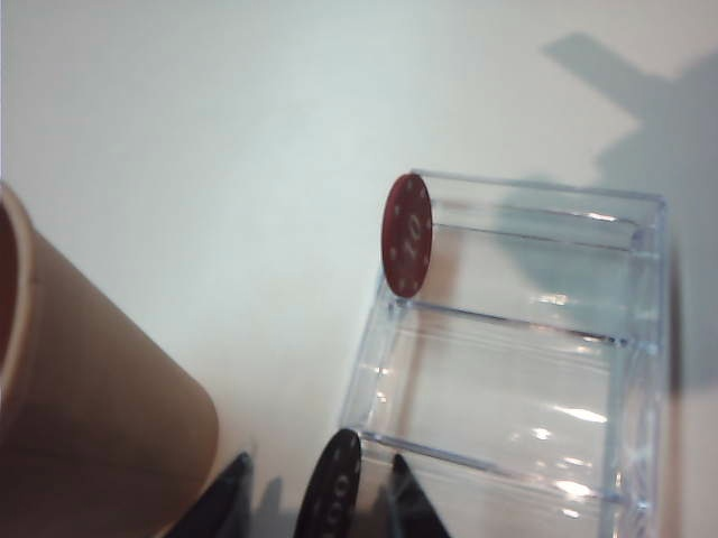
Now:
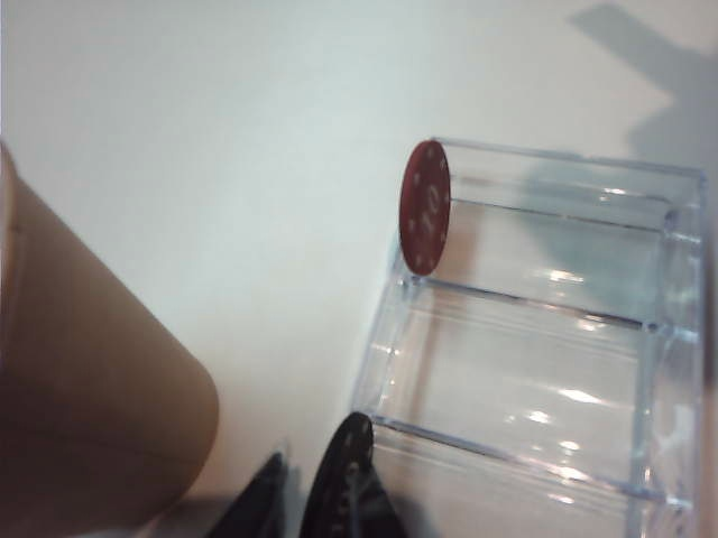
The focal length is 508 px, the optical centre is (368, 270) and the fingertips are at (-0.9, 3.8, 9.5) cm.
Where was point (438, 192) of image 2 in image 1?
[419, 220]
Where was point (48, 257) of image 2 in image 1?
[62, 301]
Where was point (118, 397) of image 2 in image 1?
[123, 421]
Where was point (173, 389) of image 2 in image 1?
[174, 410]
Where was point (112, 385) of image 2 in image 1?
[118, 411]
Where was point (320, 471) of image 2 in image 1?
[311, 485]
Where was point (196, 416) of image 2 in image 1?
[197, 435]
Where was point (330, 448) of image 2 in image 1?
[320, 463]
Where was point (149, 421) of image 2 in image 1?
[152, 442]
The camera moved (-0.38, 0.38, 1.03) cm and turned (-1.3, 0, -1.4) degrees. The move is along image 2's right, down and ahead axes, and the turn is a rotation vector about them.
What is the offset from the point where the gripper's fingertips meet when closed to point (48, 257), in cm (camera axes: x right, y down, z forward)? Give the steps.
Same point in image 1: (62, 301)
Lens distortion: small
With the camera's turn undone = (62, 301) rotated by (1.3, 0, 1.4) degrees = (62, 282)
Disparity in y = 282 - 257 = 25 px
Pixels from centre = 282 - 270 = 12 px
Depth = (focal length * move down - pixels from centre * move ahead) / disparity = (508 * 0.38 - 12 * 1.03) / 25 = (193.04 - 12.36) / 25 = 180.68 / 25 = 7.2 cm
Right of the camera = (x - centre x) * depth / focal length = (48 - 368) * 7.2 / 508 = -4.5 cm
Down from the camera = (y - centre y) * depth / focal length = (257 - 270) * 7.2 / 508 = -0.2 cm
From the fingertips = (right, down, depth) - fingertips = (-4.5, -0.2, 7.2) - (-0.9, 3.8, 9.5) = (-3.6, -4.0, -2.3) cm
Between the fingers? no
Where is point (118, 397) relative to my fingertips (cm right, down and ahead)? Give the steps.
Same point in image 1: (123, 421)
Lens distortion: small
With the camera's turn undone = (123, 421) rotated by (1.3, 0, 1.4) degrees = (121, 403)
Disparity in y = 403 - 397 = 6 px, too small to triangulate
Estimated depth: about 9.3 cm
Right of the camera = (x - centre x) * depth / focal length = (118 - 368) * 9.3 / 508 = -4.6 cm
Down from the camera = (y - centre y) * depth / focal length = (397 - 270) * 9.3 / 508 = 2.3 cm
From the fingertips = (right, down, depth) - fingertips = (-4.6, 2.3, 9.3) - (-0.9, 3.8, 9.5) = (-3.7, -1.5, -0.2) cm
Between the fingers? maybe
